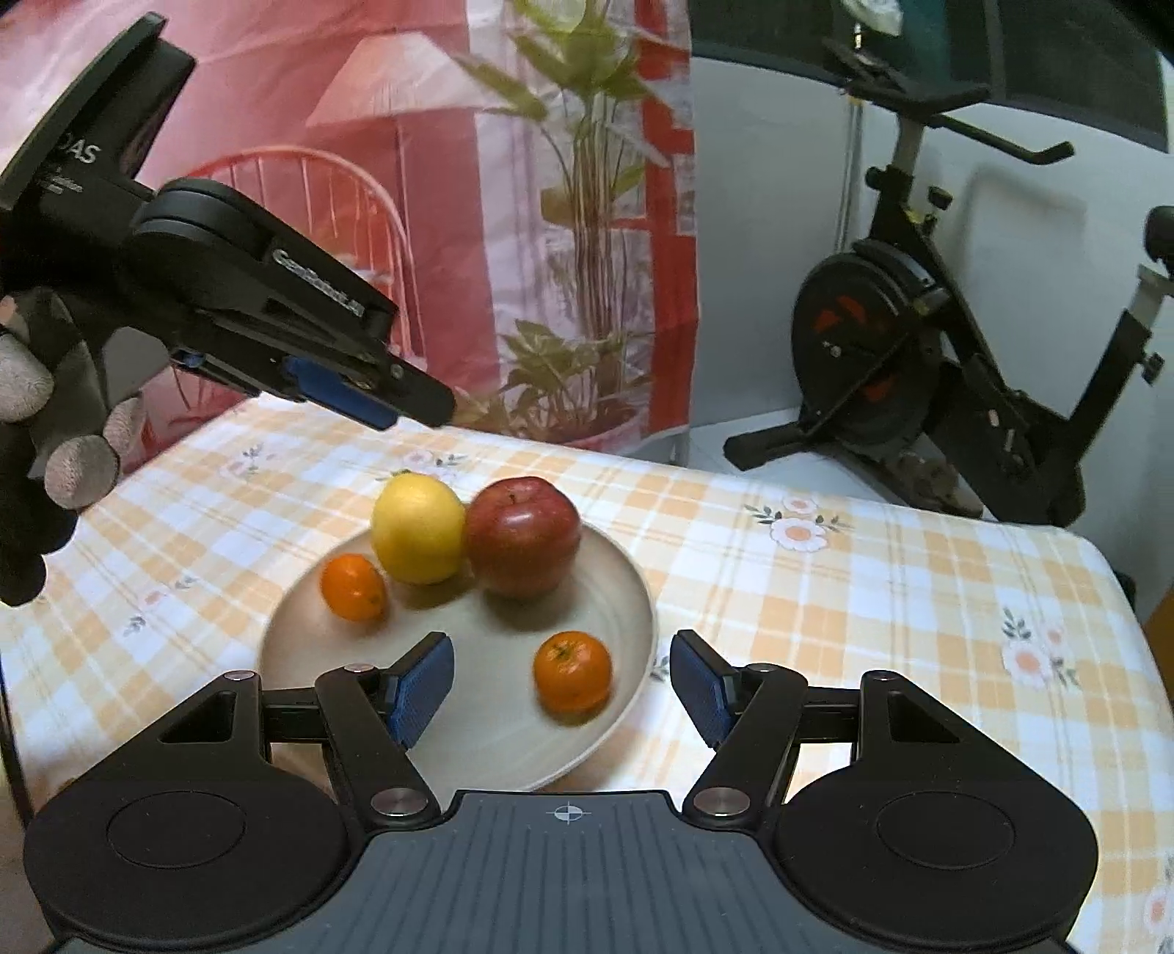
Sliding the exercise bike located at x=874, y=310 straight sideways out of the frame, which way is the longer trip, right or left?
left

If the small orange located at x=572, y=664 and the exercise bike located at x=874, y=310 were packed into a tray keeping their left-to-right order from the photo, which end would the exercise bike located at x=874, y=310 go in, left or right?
right

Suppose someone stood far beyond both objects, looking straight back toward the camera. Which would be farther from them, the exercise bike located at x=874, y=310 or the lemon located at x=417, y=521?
the lemon

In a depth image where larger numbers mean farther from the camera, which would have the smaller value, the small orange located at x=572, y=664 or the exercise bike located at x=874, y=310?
the small orange

